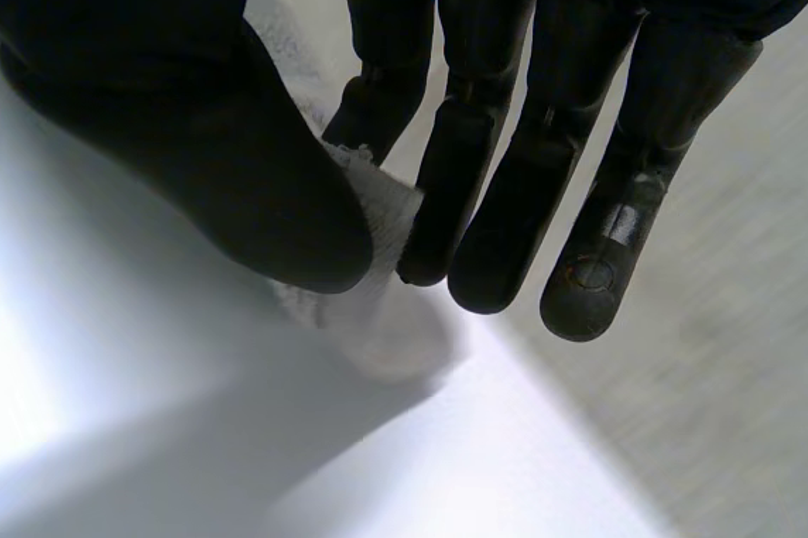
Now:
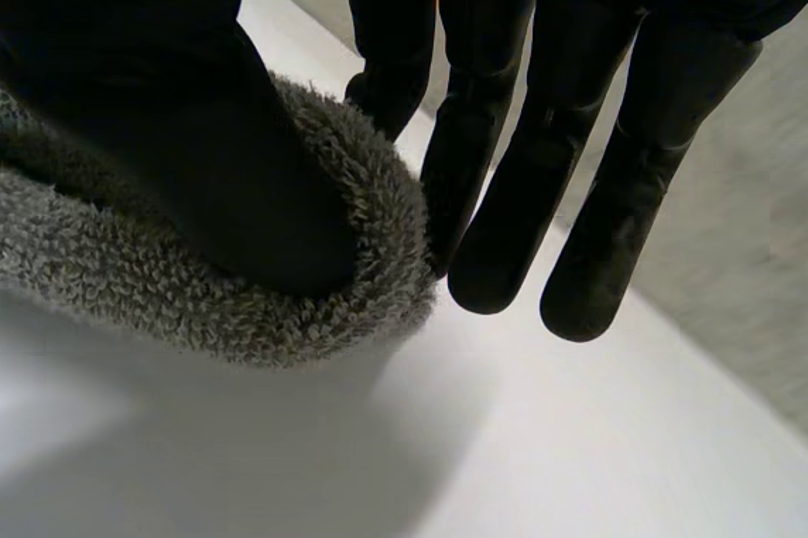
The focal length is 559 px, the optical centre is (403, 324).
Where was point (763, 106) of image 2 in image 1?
[685, 226]
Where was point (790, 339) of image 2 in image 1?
[681, 451]
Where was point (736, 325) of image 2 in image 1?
[634, 428]
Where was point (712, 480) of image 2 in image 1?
out of view
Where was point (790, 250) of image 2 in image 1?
[692, 367]
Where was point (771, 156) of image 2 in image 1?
[686, 274]
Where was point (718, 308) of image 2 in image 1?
[619, 409]
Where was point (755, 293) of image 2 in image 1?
[655, 401]
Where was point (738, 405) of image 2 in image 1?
[614, 512]
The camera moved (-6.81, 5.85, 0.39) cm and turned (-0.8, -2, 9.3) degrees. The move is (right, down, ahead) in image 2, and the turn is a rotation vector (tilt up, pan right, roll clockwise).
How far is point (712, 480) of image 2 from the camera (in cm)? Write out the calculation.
Match in image 1: out of view, so can't triangulate
Depth ~ 33.8 cm
